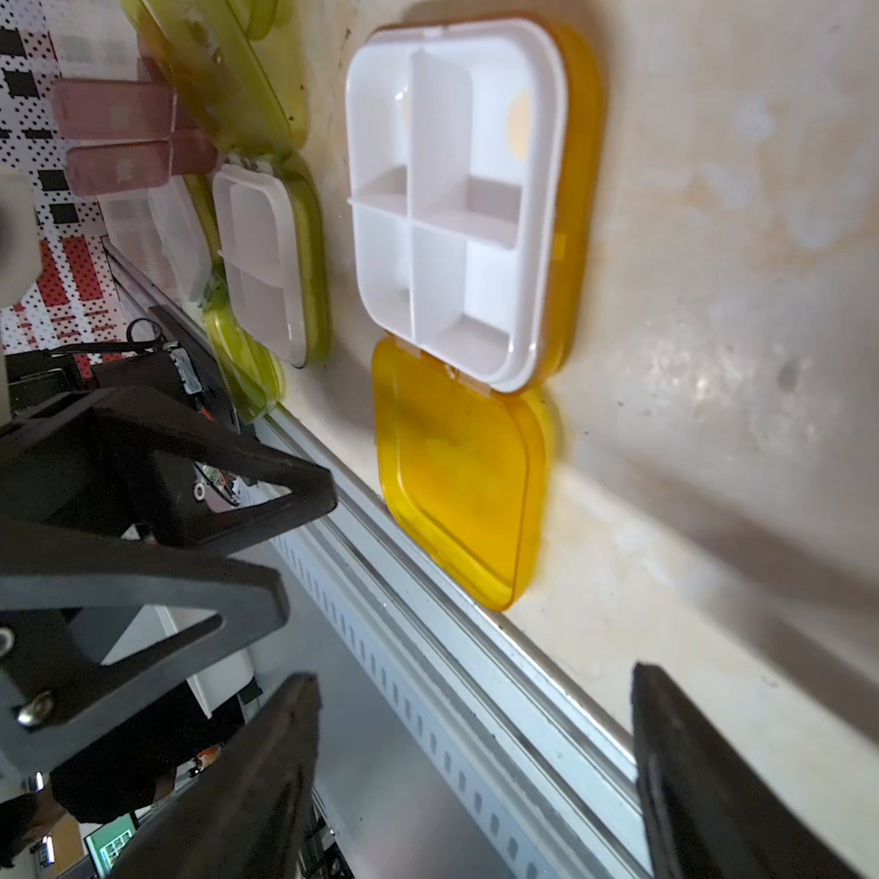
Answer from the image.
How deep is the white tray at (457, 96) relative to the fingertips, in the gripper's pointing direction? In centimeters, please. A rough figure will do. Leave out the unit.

6

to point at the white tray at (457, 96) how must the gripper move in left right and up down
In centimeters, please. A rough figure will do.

left by 0; up by 10

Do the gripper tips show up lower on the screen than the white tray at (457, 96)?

yes

